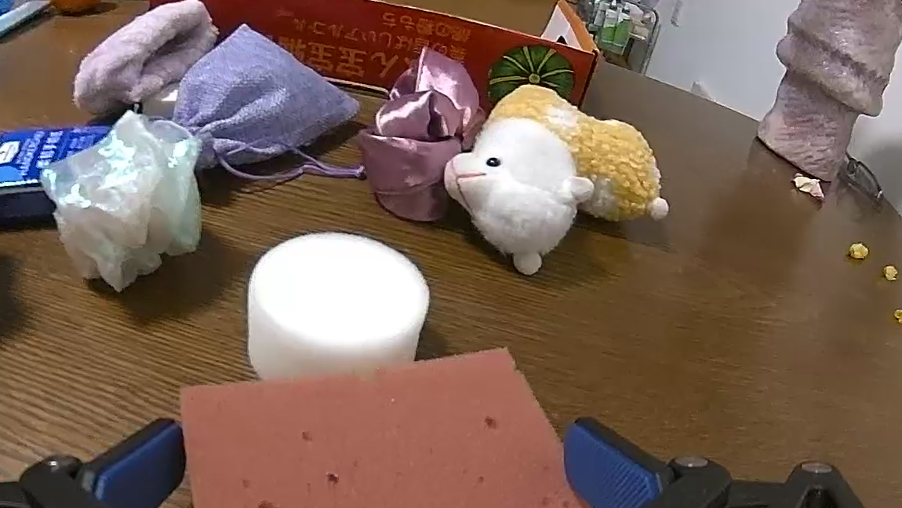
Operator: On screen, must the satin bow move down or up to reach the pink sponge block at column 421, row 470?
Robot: down
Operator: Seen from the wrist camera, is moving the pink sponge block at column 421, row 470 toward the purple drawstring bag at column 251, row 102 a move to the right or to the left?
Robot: left
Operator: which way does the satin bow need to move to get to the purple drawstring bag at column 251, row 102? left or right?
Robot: left
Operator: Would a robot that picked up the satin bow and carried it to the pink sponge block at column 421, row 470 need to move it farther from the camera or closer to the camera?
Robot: closer
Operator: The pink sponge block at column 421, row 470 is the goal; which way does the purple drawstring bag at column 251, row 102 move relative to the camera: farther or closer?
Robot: closer
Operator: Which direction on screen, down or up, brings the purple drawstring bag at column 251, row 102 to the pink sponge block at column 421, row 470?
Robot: down
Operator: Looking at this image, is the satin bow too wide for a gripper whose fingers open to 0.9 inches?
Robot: yes
